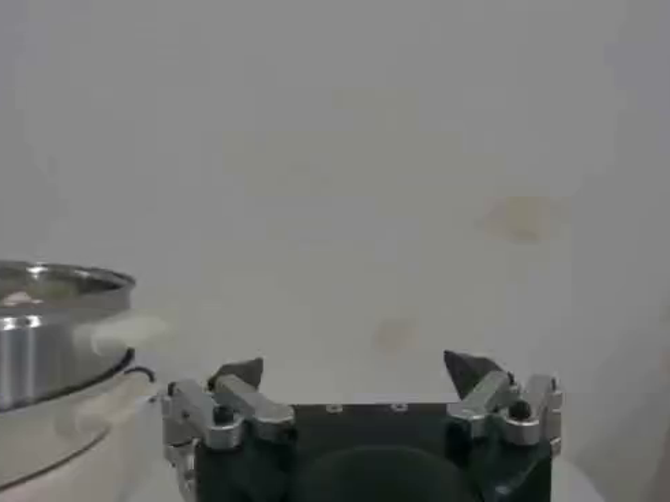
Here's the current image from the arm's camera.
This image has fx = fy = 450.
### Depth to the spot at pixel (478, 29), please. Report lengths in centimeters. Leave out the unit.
61.0

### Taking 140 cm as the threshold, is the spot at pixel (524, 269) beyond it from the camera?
no

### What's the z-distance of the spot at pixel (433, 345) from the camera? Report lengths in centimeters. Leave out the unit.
63.2

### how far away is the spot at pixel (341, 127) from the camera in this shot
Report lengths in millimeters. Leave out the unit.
628

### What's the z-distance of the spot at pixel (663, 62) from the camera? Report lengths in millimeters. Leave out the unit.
590

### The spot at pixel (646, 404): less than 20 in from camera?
no

